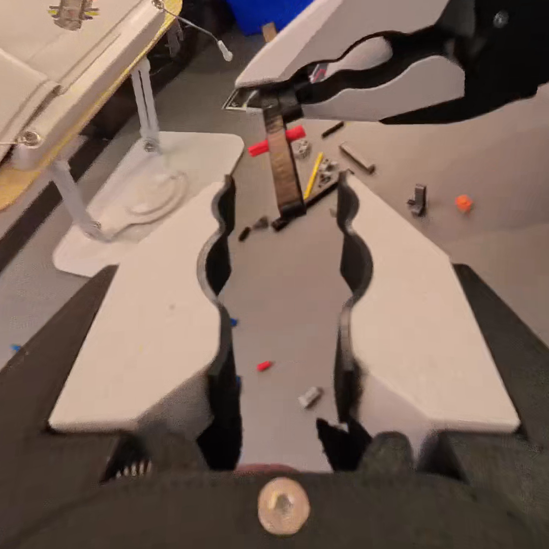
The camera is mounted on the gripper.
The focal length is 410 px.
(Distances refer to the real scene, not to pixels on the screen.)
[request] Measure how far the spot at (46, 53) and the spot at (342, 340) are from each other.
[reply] It comes to 13.9 in.
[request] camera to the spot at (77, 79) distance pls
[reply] The spot at (77, 79) sits about 12.3 in away.
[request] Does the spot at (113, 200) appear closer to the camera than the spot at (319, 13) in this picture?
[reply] nope
